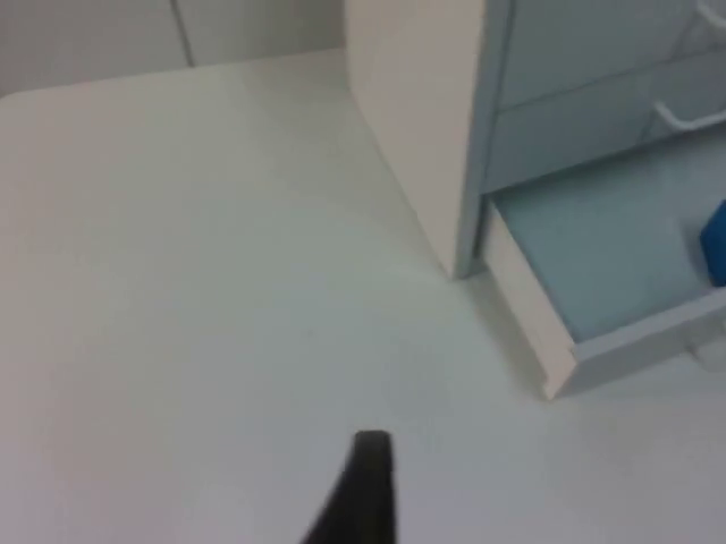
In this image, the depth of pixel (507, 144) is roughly 0.452 m.
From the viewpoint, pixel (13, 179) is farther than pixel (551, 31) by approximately 0.268 m.
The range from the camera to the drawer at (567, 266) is 0.558 m.
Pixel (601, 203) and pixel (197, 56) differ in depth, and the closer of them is pixel (601, 203).
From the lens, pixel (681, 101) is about 0.479 m away.
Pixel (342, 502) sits 0.093 m from the camera.
